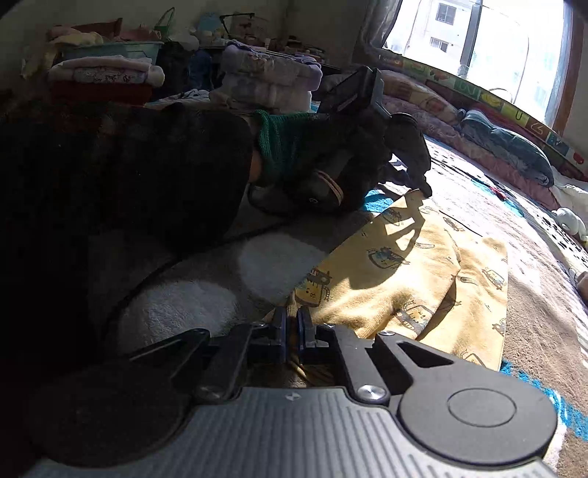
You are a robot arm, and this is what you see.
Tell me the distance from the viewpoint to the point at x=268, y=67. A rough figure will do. 48 cm.
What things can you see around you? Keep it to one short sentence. I can see a printed yellow cloth, black grippers, stacks of folded fabric, a patterned surface and a bright window.
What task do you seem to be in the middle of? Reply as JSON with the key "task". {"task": "handling a piece of printed cloth, possibly to fold it"}
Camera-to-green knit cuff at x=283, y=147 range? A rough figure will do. 22 cm.
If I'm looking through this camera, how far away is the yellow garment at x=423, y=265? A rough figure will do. 21 cm.
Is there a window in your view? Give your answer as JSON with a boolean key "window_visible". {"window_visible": true}
